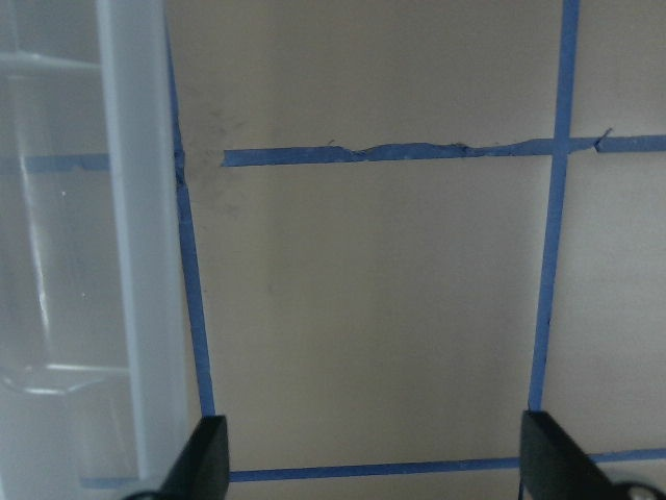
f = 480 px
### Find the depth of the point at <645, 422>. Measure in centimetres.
36.4 centimetres, roughly.

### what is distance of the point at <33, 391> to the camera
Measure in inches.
It's 13.2 inches away.

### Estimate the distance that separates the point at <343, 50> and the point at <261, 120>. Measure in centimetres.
I'd say 6.3 centimetres.

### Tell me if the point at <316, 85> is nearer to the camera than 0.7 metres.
Yes

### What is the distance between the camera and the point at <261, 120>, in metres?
Around 0.289 metres.

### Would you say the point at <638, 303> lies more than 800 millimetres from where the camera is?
No

